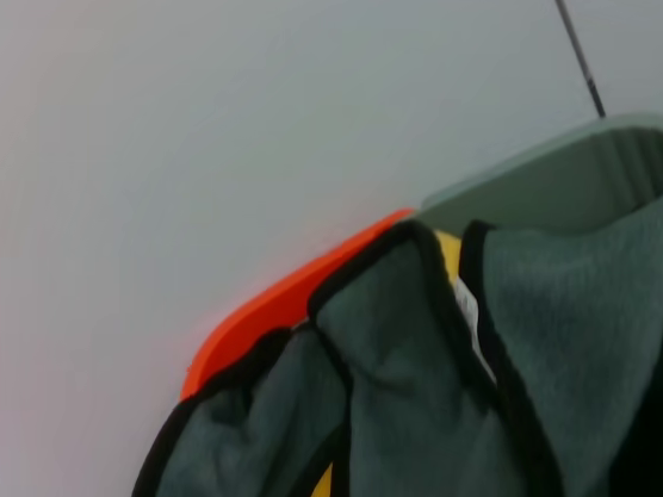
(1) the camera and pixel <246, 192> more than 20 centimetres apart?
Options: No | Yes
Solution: Yes
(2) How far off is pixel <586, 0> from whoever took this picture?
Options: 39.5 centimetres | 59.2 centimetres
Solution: 39.5 centimetres
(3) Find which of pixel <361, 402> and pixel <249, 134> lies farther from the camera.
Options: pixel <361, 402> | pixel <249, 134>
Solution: pixel <249, 134>
